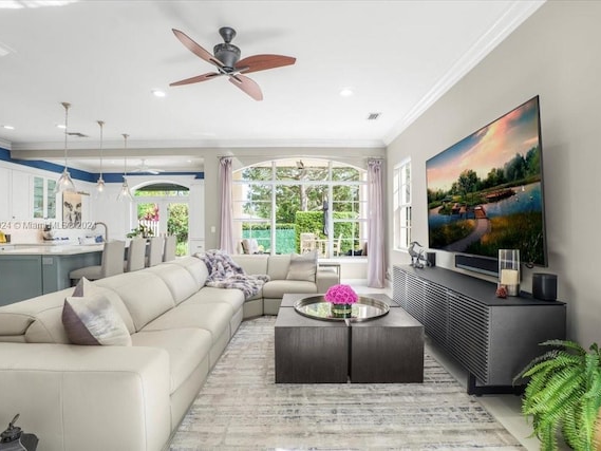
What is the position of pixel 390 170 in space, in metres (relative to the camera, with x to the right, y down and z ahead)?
(1.68, -1.03, 6.26)

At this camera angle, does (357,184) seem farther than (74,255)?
Yes

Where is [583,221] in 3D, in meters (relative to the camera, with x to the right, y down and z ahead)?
(1.69, -0.02, 1.99)

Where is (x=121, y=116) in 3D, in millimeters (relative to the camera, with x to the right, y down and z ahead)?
(-2625, -1600, 4915)

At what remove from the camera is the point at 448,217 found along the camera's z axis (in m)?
3.40

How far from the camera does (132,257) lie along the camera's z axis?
4.29 metres

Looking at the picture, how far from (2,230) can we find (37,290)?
3134 millimetres

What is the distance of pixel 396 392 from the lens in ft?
7.61

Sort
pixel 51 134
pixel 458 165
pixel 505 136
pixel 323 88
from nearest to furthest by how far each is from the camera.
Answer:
pixel 505 136, pixel 458 165, pixel 323 88, pixel 51 134

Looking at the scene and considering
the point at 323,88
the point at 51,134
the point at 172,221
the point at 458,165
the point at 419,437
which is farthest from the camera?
the point at 172,221

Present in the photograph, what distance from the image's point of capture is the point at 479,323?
2.13 meters

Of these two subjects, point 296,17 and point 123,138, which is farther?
point 123,138

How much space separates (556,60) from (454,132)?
1410mm

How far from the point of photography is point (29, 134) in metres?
5.88

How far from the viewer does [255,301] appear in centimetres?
422

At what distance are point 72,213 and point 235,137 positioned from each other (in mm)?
4732

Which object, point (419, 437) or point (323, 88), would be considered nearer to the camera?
point (419, 437)

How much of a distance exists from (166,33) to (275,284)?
117 inches

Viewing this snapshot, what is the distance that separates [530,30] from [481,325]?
214cm

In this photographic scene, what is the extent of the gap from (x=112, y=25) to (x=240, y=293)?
2777 mm

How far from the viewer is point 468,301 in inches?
90.6

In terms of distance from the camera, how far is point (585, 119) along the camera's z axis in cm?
196

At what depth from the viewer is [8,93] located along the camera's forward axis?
4047 millimetres
